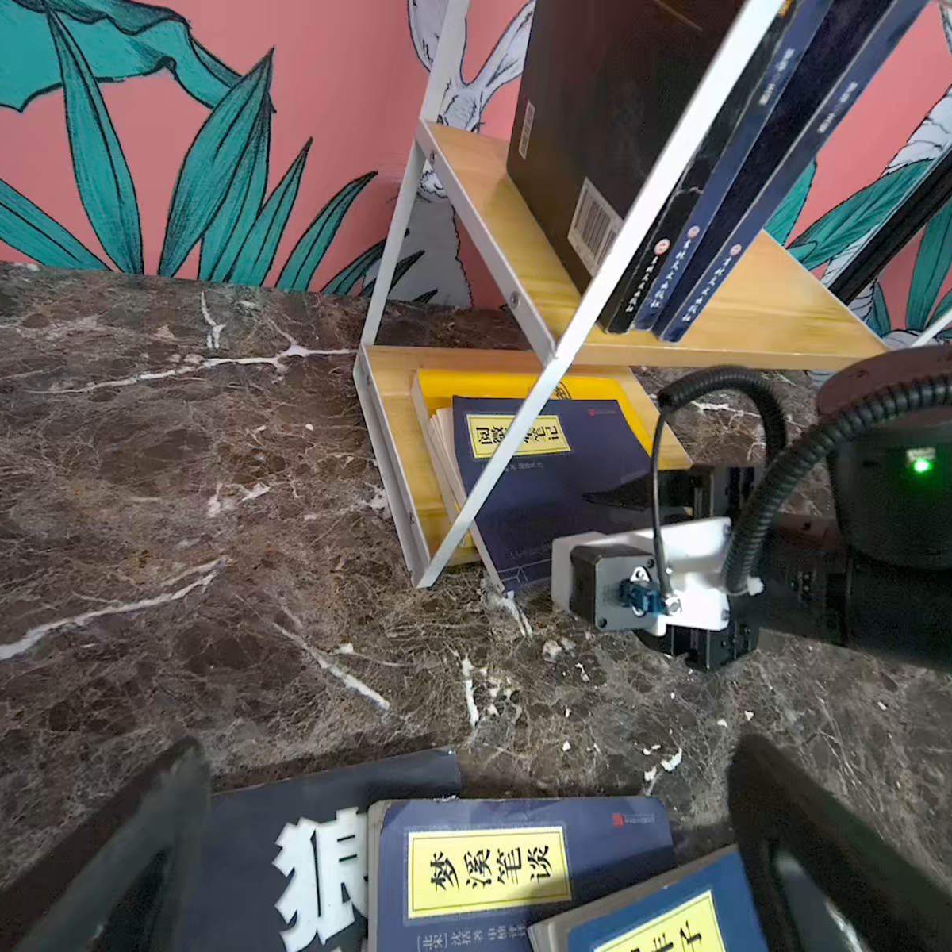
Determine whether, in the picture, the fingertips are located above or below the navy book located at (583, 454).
In the picture, the fingertips are below the navy book located at (583, 454).
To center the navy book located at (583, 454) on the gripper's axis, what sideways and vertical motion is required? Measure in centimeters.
To center the navy book located at (583, 454) on the tool axis, the gripper moves 9.5 centimeters right and 9.1 centimeters down.
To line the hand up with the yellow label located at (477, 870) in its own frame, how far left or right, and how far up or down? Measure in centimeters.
To center the yellow label located at (477, 870) on the tool axis, the gripper moves 0.9 centimeters right and 20.2 centimeters down.
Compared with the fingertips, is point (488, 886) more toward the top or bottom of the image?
Point (488, 886) is nearer the bottom of the image than the fingertips.
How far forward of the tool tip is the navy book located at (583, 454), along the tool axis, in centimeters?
The navy book located at (583, 454) is 30.3 centimeters ahead.
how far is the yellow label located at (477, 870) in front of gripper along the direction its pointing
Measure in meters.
0.090 meters.
